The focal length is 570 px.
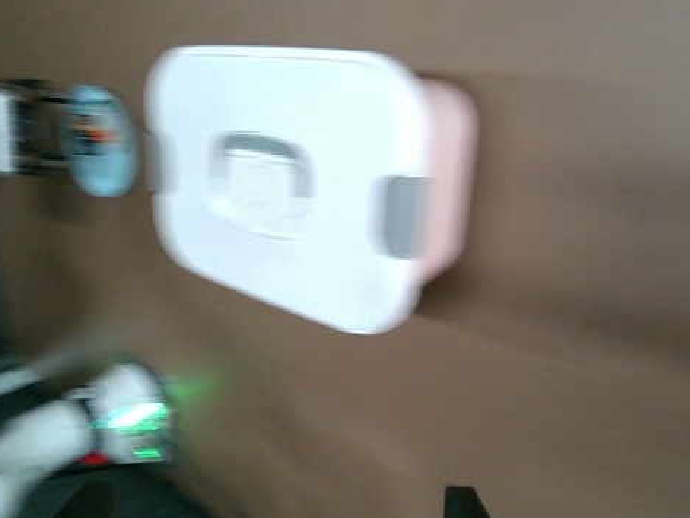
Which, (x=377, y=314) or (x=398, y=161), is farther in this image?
(x=377, y=314)

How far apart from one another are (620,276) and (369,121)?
0.857 ft

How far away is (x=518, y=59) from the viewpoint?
1.691 ft

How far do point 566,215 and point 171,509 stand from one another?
37.81 inches

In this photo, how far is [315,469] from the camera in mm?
832

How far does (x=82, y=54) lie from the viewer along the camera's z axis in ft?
3.104

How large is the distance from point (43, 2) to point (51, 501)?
0.956 metres

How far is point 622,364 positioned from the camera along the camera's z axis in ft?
1.707

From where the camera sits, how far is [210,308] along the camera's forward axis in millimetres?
898

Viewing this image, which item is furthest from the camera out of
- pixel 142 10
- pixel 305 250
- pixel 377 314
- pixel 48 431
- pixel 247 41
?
pixel 48 431

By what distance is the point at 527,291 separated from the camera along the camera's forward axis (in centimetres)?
56.1

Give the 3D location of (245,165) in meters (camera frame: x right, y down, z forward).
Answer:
(-0.095, -0.088, 0.541)

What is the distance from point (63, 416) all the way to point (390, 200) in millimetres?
809

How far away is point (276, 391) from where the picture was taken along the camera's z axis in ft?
2.771

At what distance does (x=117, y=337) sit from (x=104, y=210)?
0.880 ft

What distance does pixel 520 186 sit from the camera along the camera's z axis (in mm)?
541

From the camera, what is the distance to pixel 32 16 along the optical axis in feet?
3.336

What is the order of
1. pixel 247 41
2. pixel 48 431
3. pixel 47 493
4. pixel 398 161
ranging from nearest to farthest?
pixel 398 161
pixel 247 41
pixel 48 431
pixel 47 493

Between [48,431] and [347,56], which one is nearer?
[347,56]

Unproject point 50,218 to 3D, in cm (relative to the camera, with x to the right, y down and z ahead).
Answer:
(-62.7, -8.7, 117.7)

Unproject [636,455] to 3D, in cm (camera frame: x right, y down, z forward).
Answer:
(27.5, 18.6, 53.0)

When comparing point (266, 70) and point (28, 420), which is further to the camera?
point (28, 420)

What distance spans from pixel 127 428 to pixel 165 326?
213 mm
